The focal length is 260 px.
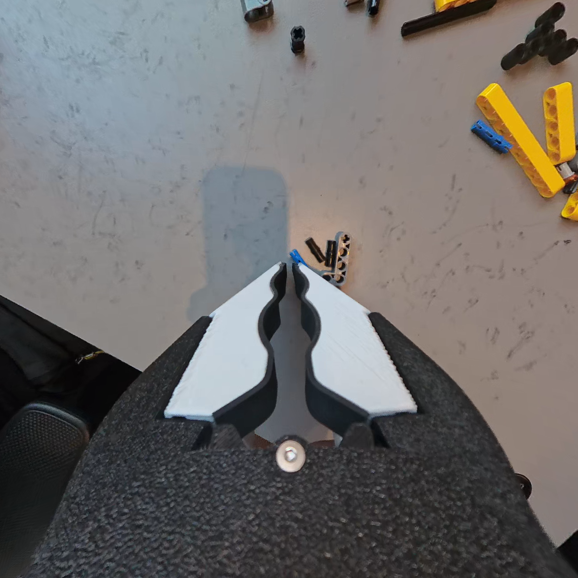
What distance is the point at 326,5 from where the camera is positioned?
5.18 inches

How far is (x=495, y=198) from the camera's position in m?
0.15

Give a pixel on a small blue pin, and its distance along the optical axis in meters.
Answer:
(296, 256), 0.153 meters

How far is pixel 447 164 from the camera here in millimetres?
148

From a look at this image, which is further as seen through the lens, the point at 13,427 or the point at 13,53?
the point at 13,427

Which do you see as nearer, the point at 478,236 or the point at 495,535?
the point at 495,535

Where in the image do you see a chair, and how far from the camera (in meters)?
[30,449], 0.227 meters

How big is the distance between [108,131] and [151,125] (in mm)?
23

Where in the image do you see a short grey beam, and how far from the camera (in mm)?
(342, 260), 153 mm

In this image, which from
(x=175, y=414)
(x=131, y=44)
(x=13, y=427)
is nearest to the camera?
(x=175, y=414)

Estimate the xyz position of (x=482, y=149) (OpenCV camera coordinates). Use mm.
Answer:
(111, -79, 146)

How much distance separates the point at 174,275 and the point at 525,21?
23.5 cm

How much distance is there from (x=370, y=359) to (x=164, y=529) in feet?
0.20

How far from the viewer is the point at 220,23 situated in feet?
0.44

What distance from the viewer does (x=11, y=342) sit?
26.4 centimetres

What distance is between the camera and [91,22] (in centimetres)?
13.2

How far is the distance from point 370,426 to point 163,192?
15.5 cm

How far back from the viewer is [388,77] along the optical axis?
0.14 meters

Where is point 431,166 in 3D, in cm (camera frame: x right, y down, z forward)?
(8.2, -7.1, 14.8)

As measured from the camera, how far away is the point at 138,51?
135 mm
